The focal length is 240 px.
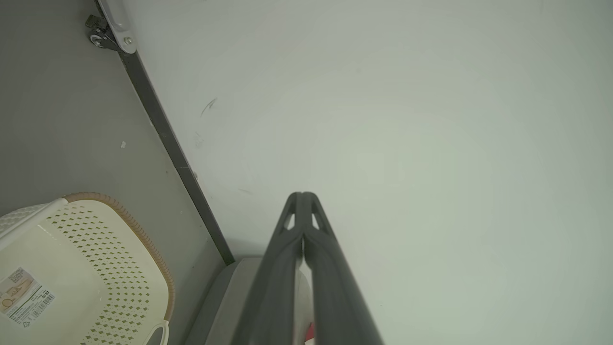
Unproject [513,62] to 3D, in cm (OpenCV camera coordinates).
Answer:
(38.2, -19.3, 41.3)

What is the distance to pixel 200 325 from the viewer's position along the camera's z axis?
0.584 metres

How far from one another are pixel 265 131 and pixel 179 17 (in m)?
0.292

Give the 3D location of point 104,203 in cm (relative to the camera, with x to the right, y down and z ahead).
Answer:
(-29.1, 5.4, 31.8)

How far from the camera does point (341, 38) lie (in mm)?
450

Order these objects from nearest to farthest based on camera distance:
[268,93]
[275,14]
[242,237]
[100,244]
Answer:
[100,244] → [275,14] → [268,93] → [242,237]

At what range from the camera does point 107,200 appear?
322mm

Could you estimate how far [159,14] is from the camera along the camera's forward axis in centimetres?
45.3

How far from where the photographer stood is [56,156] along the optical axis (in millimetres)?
376

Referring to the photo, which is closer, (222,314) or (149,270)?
(149,270)

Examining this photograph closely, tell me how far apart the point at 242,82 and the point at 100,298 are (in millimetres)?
507

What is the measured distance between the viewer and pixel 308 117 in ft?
1.740

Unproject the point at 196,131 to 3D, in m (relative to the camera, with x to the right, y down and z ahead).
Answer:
(-0.292, -0.090, 0.605)

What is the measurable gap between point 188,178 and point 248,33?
0.434 meters

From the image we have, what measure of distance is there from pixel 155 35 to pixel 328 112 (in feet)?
1.328

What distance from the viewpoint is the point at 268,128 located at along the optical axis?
0.565m

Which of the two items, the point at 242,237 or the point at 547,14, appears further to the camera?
the point at 242,237

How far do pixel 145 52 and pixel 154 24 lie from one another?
67 mm

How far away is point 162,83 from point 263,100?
24.4cm

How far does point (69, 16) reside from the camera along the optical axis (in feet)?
1.279

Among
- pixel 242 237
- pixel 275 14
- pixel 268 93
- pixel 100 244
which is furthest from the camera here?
pixel 242 237

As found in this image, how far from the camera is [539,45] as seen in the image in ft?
1.302

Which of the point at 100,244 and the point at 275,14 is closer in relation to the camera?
the point at 100,244
